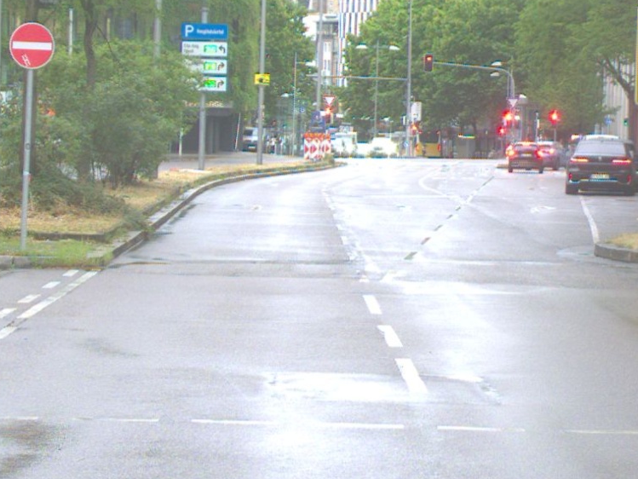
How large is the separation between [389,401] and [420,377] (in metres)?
1.84

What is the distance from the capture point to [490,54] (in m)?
42.1

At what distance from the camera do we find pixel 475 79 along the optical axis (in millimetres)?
42077

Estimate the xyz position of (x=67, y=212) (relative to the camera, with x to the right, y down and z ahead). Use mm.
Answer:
(-3939, -416, 45721)

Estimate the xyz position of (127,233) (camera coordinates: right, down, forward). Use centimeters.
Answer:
(-280, -9, 4258)

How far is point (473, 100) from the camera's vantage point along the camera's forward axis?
42152 mm

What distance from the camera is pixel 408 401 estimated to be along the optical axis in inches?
706

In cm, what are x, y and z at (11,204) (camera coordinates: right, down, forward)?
(-506, -57, 4795)

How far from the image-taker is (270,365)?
68.6 feet

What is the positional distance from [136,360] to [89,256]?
16575 mm

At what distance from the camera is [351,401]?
17.8 m

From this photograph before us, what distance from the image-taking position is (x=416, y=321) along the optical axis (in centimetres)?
2654

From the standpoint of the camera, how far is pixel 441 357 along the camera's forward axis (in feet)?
71.3

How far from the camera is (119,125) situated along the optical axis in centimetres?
5545
